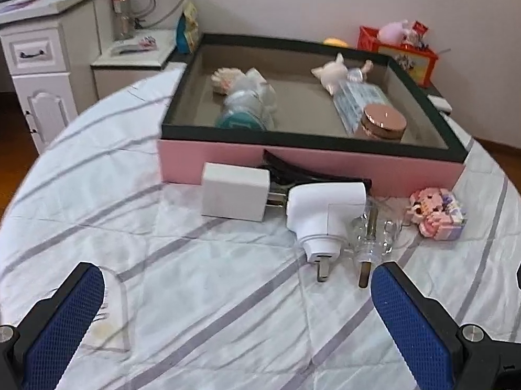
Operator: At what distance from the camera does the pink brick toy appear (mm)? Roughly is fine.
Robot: 236 millimetres.
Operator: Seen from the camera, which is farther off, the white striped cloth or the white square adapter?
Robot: The white square adapter.
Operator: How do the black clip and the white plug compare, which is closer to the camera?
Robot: The white plug.
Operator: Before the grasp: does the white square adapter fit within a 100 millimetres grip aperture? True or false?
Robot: True.
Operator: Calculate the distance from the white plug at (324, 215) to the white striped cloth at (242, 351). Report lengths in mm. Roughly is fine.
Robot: 105 millimetres.
